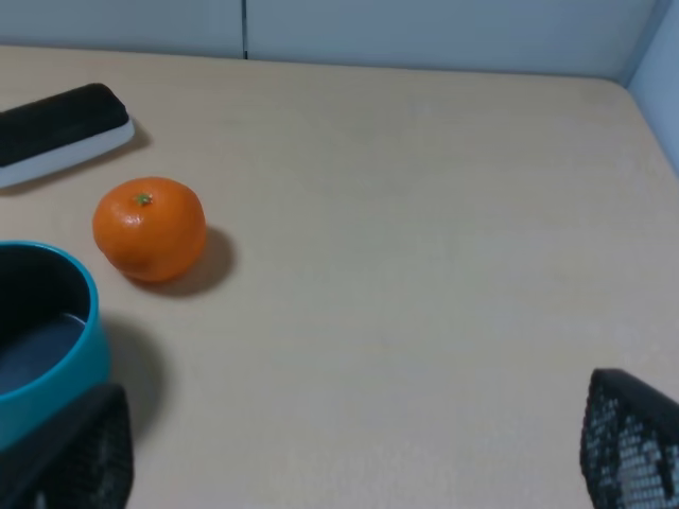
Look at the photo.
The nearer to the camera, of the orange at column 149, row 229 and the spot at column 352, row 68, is the orange at column 149, row 229.
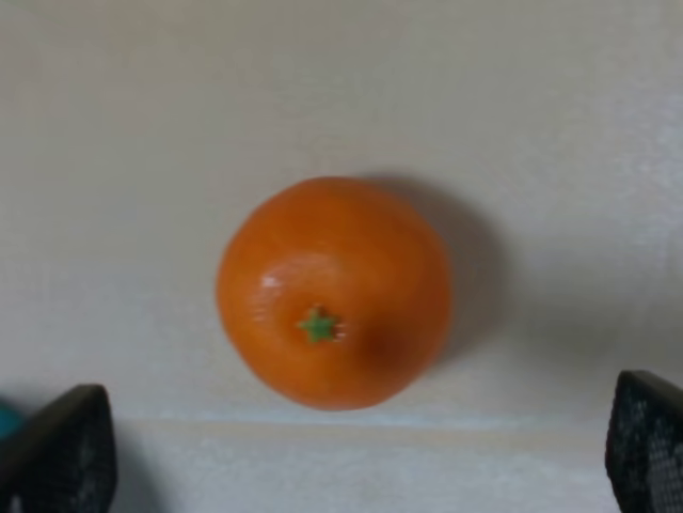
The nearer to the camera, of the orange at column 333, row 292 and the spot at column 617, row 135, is the orange at column 333, row 292.
